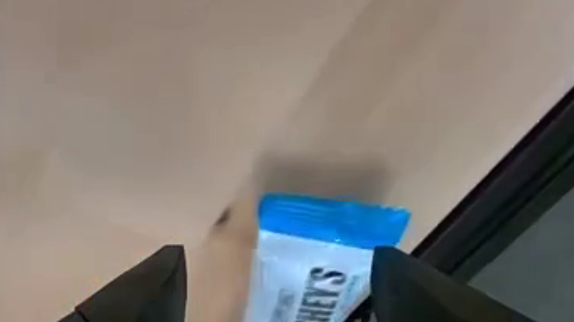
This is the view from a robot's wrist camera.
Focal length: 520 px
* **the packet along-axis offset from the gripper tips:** 1.8 cm
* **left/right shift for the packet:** 1.0 cm right
